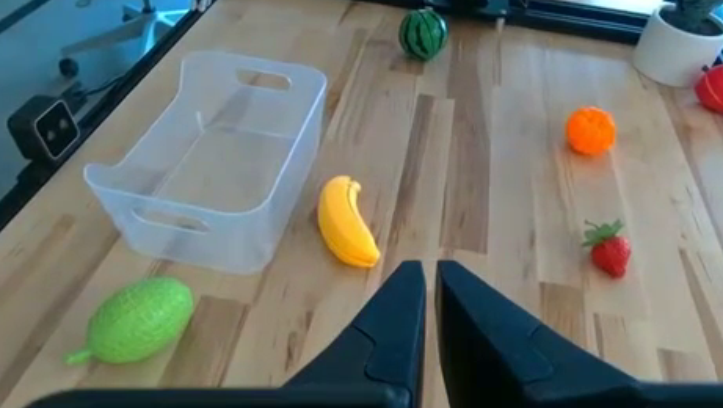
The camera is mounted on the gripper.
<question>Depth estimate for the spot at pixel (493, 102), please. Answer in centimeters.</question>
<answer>60 centimeters</answer>
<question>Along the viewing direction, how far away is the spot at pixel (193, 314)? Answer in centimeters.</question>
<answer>38 centimeters</answer>
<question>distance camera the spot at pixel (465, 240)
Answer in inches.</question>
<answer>18 inches</answer>
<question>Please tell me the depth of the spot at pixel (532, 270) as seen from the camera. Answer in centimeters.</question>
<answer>44 centimeters</answer>
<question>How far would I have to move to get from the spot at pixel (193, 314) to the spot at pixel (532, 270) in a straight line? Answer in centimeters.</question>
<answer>28 centimeters</answer>
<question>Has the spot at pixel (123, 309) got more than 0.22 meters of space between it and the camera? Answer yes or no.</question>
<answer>yes</answer>
